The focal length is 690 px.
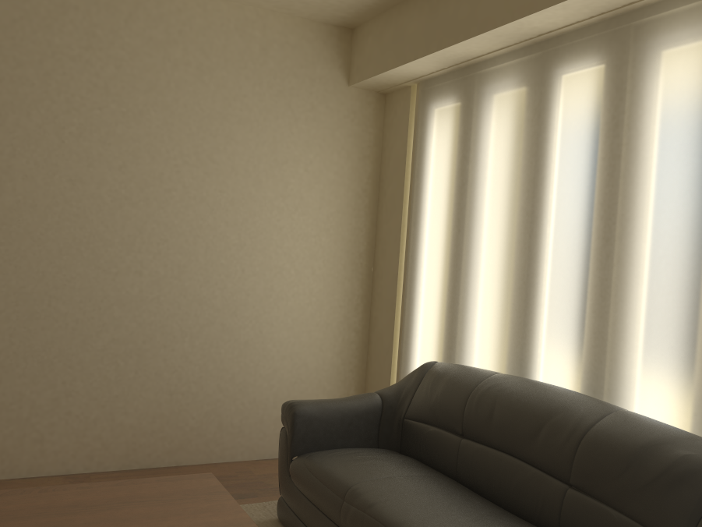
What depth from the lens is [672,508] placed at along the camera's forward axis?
90.1 inches

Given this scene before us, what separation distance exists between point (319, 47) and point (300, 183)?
3.09 ft

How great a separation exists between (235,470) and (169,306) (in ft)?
3.71

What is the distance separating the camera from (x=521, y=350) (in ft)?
11.7

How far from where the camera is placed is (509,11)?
3.34 metres

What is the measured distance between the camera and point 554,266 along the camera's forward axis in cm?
338

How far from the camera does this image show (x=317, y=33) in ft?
15.5

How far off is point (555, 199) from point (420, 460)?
147 cm

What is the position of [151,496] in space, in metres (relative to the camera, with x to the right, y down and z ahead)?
(-0.75, 0.88, 2.59)

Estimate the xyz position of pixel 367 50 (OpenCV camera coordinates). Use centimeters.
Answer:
(11, -143, 462)

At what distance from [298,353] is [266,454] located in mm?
709

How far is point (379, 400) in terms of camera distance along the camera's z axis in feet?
12.5

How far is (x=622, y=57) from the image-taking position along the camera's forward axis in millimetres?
3077

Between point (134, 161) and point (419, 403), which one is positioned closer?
point (419, 403)

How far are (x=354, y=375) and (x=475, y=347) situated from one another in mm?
1328

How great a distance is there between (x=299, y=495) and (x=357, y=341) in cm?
170

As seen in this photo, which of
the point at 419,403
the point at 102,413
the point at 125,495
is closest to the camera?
the point at 125,495

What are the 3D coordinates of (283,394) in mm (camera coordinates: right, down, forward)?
(-465, 900, 4733)

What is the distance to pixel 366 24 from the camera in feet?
15.2

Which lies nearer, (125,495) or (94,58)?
(125,495)

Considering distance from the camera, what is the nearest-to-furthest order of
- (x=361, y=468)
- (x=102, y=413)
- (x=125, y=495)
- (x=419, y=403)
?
1. (x=125, y=495)
2. (x=361, y=468)
3. (x=419, y=403)
4. (x=102, y=413)

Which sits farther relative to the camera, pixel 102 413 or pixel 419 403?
pixel 102 413

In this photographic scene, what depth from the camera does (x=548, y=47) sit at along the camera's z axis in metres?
3.49
